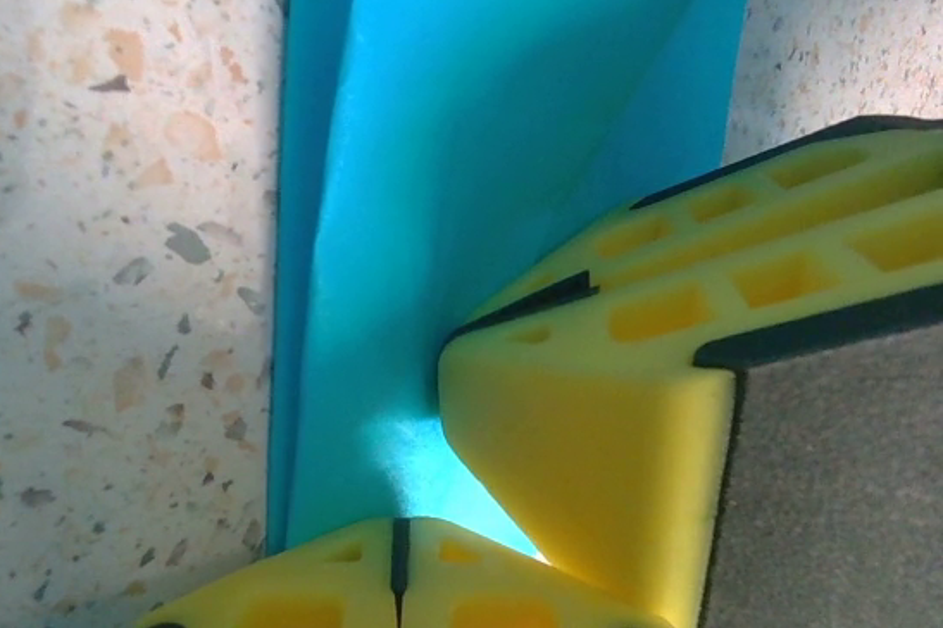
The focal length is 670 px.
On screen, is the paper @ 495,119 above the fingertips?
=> Yes
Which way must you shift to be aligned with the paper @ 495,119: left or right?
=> Right
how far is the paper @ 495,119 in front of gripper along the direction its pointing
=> 0.018 m
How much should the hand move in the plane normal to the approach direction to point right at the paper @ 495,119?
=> 0.011 m to the right, 0.055 m up
